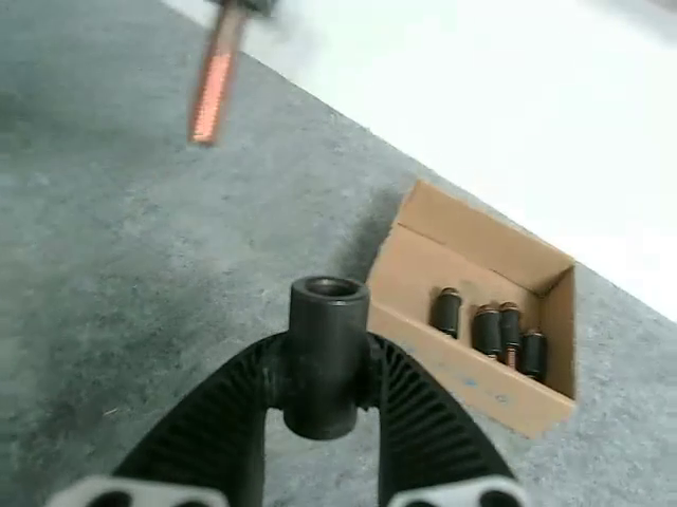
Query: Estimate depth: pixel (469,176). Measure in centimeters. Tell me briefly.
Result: Estimated at 51.5 cm.
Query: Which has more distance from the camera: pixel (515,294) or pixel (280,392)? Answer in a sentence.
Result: Pixel (515,294) is the more distant one.
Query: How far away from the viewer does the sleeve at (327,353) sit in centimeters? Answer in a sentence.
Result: That's 10.9 cm.
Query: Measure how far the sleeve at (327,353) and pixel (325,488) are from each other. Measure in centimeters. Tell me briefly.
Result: Somewhere around 18.9 cm.
